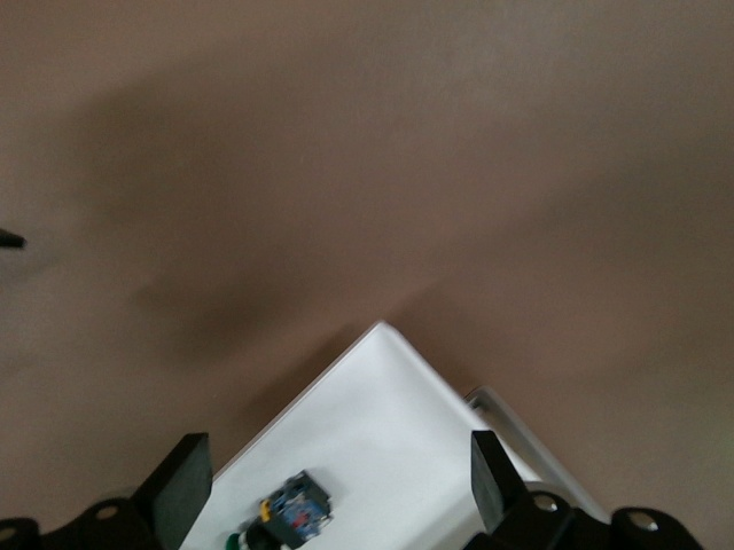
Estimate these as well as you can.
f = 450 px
Measured in 3D, the distance from the drawer at column 390, row 414 to the surface at column 181, row 28 is 14 in.
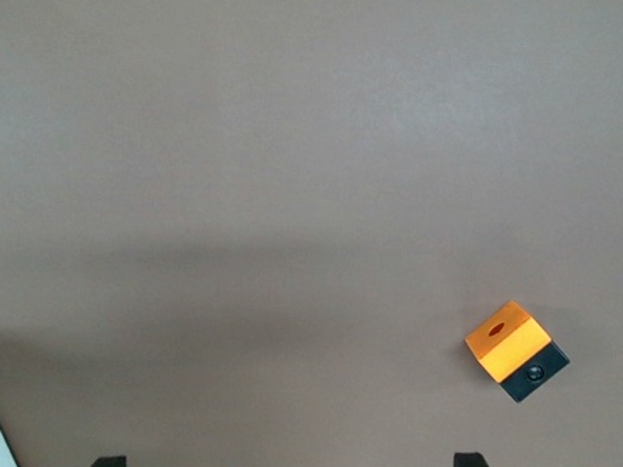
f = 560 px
Measured in 3D, the distance from the orange block at column 516, row 350 to the surface at column 366, row 172 is 10 in.
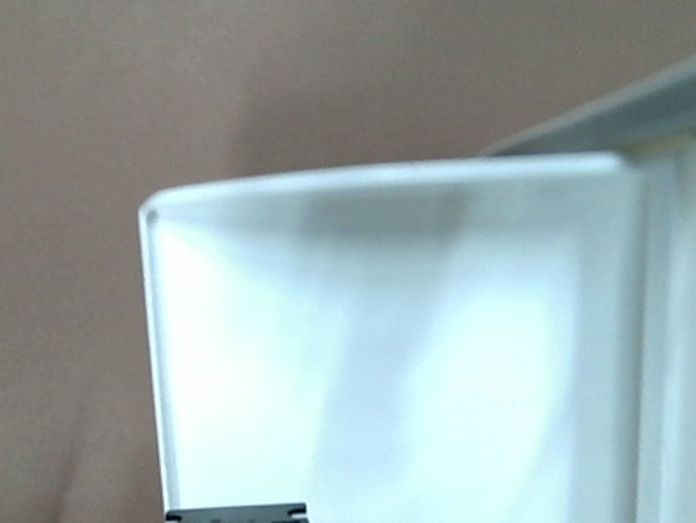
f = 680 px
Measured in 3D, the distance from the surface at column 663, row 270 to the surface at column 389, row 453 is 5 in.
